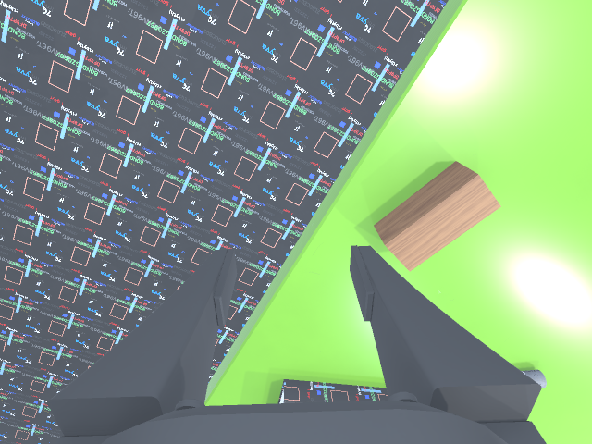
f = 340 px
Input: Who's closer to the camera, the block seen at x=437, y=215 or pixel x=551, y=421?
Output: block seen at x=437, y=215
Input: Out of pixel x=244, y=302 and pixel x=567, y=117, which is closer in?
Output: pixel x=567, y=117
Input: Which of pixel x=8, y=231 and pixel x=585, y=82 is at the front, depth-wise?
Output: pixel x=585, y=82
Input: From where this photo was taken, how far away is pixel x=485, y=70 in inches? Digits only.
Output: 9.3
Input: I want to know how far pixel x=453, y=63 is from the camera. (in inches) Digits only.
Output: 9.2
